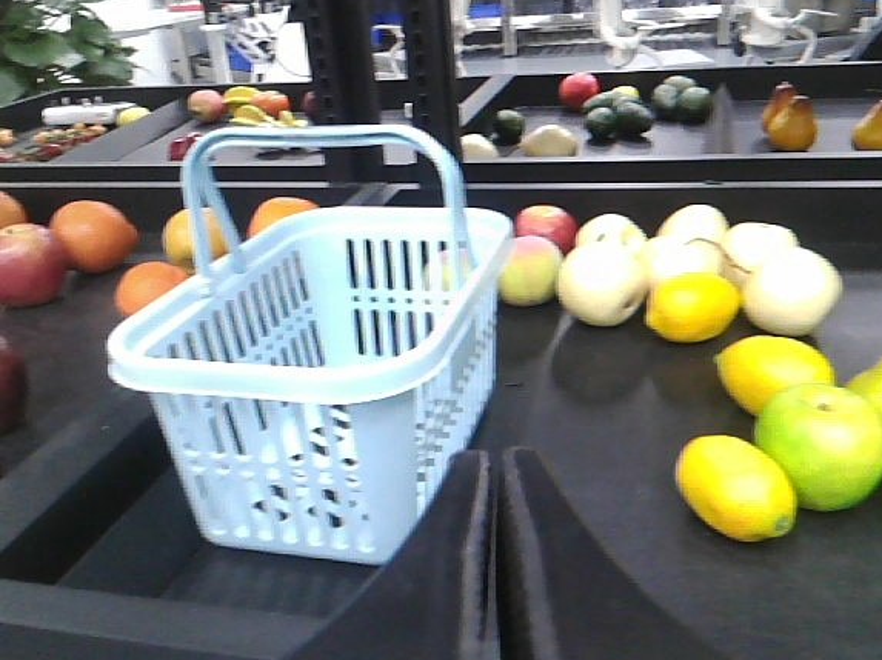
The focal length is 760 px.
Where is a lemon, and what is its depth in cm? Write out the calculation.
Position in the image: (730, 482)
Endpoints: (682, 452), (792, 526)
Apparent span = √((792 − 682)² + (526 − 452)²) = 133 px
True span ≈ 7.8 cm
Distance from the camera = focal length × true span ÷ apparent span = 760 × 7.8 ÷ 133 = 44.6 cm
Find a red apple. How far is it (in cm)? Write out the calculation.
Position in the image: (33, 254)
Endpoints: (33, 225), (33, 303)
Apparent span = 303 − 225 = 78 px
True span ≈ 9.1 cm
Distance from the camera = focal length × true span ÷ apparent span = 760 × 9.1 ÷ 78 = 88.7 cm
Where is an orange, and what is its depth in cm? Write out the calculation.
Position in the image: (97, 236)
Endpoints: (77, 201), (114, 266)
Apparent span = √((114 − 77)² + (266 − 201)²) = 75 px
True span ≈ 9.1 cm
Distance from the camera = focal length × true span ÷ apparent span = 760 × 9.1 ÷ 75 = 92.2 cm
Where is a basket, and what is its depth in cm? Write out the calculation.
Position in the image: (333, 466)
Endpoints: (276, 551), (330, 126)
Apparent span = √((330 − 276)² + (551 − 126)²) = 428 px
True span ≈ 26.4 cm
Distance from the camera = focal length × true span ÷ apparent span = 760 × 26.4 ÷ 428 = 46.9 cm
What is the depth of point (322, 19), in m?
0.965
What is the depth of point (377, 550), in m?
0.462
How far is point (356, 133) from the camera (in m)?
0.451
